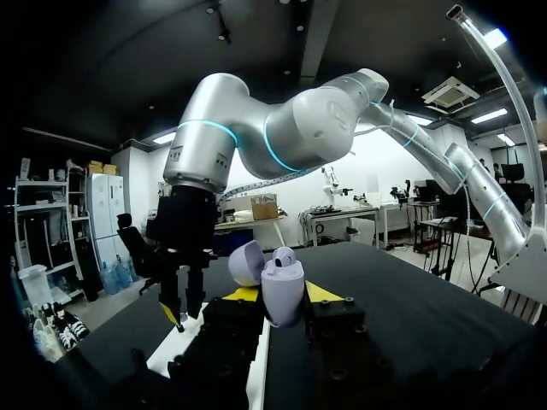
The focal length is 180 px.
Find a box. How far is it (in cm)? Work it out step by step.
Pixel: (262, 204)
Edge pixels: (251, 208), (276, 205)
Size in the image = √((276 − 251)² + (208 − 205)²) = 25 px
Physical size ≈ 33.8 cm
Depth = focal length × physical size ÷ size in the image = 180 × 33.8 ÷ 25 = 243.4 cm
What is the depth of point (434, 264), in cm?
161.6
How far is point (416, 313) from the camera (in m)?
0.19
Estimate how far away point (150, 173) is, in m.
3.08
